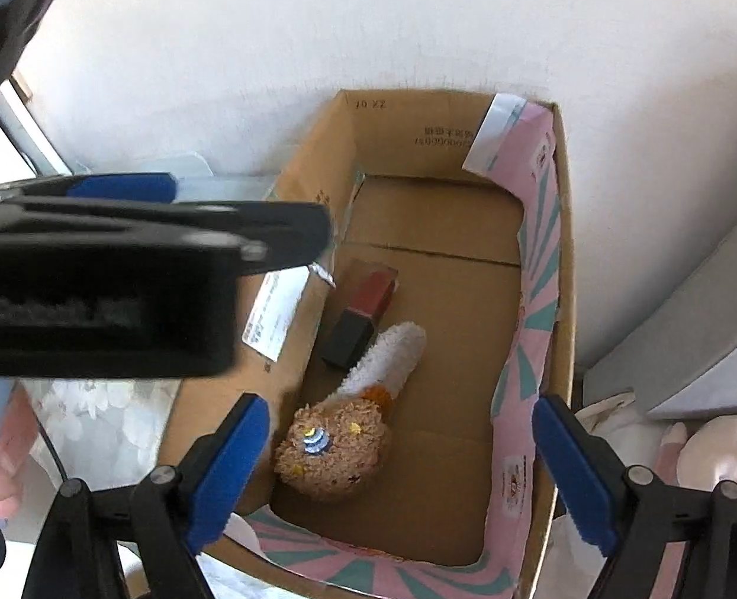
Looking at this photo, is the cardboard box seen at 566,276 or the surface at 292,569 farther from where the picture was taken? the cardboard box seen at 566,276
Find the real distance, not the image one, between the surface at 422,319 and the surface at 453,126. 0.146 metres
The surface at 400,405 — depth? 0.212 metres
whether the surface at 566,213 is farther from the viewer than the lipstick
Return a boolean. false
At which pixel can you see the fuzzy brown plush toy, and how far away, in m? 338,447, 0.168 metres
